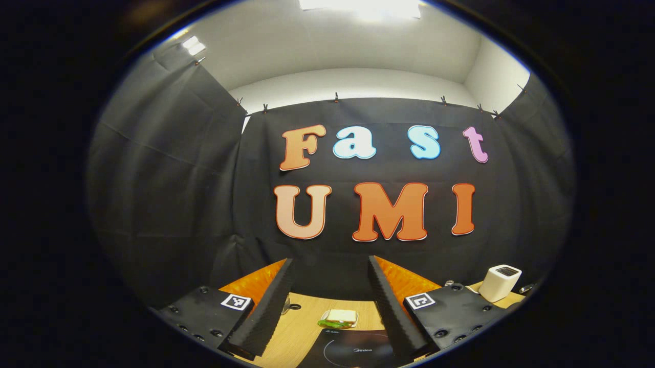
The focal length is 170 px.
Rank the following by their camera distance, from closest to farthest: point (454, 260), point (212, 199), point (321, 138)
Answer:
point (454, 260)
point (212, 199)
point (321, 138)

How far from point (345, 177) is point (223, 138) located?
0.76 m

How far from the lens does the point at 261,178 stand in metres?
0.88

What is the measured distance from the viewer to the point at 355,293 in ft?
2.03

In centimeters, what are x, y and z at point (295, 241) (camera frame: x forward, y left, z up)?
(74.5, 15.4, -31.2)

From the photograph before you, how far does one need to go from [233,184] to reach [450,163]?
3.942 feet

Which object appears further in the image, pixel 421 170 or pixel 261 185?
pixel 261 185

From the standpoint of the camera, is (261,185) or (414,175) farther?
(261,185)

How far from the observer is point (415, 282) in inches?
3.36

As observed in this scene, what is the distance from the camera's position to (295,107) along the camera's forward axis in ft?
3.24

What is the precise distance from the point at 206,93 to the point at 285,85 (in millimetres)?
1727

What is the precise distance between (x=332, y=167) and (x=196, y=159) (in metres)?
0.69

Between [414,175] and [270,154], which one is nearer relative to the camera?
[414,175]

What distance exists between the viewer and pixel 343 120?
2.839ft

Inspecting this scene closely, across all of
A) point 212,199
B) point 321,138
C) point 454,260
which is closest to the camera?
point 454,260

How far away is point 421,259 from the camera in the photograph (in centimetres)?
56.9

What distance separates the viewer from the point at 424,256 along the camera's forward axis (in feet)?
1.87

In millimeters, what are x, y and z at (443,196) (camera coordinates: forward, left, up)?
(621, -544, -60)

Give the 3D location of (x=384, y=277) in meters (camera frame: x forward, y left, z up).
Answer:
(0.101, -0.044, -0.080)

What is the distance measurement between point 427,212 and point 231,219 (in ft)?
3.27

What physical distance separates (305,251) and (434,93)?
8.033 ft

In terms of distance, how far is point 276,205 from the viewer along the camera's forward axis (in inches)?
32.04

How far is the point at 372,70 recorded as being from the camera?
174.6cm
